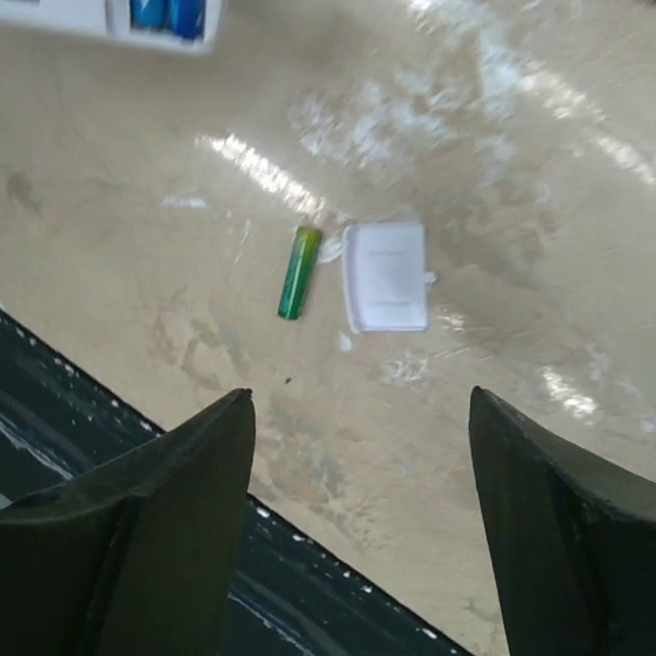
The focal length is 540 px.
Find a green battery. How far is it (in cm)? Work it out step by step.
Position in the image: (308, 238)
Edges: (289, 319), (310, 227)
Apparent size = sqrt((310 - 289)^2 + (319 - 227)^2) = 94 px
True size: about 4.3 cm
Depth = focal length * true size / apparent size = 540 * 4.3 / 94 = 24.7 cm
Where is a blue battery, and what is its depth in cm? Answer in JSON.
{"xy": [183, 26], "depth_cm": 16.1}
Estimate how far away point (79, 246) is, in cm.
27.5
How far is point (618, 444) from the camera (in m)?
0.242
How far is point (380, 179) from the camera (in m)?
0.230
